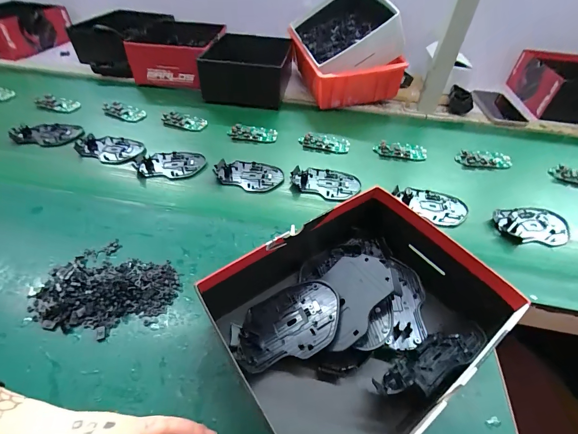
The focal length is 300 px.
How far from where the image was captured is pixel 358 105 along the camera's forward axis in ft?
2.283

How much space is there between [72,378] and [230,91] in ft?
2.219

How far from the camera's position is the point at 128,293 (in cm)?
34.2

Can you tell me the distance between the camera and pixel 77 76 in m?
0.762

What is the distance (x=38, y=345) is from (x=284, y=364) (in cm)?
25.9

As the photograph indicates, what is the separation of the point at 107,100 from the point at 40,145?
190 mm

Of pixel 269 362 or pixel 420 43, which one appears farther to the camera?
pixel 420 43

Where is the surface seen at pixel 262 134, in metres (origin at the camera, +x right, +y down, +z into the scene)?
(-0.052, -0.164, 0.595)

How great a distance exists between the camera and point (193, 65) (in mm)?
683

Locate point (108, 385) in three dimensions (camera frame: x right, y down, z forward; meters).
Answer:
(-0.177, 0.164, 0.292)

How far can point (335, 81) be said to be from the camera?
24.88 inches

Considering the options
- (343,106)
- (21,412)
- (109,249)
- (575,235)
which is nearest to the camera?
(21,412)

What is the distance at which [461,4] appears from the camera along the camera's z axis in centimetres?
54.7

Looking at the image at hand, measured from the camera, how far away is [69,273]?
36.1 cm

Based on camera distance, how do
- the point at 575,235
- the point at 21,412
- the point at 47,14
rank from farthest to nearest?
the point at 47,14
the point at 575,235
the point at 21,412

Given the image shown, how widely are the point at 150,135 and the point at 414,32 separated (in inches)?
39.92

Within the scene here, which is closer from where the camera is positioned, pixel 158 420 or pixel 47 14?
pixel 158 420

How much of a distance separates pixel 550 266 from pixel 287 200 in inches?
14.87

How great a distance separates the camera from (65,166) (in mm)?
531

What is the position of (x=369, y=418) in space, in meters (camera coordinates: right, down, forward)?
(0.074, 0.185, 0.274)

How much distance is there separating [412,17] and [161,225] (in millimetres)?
1077

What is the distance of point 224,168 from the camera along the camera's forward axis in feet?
1.694

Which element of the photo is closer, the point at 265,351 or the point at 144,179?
the point at 265,351
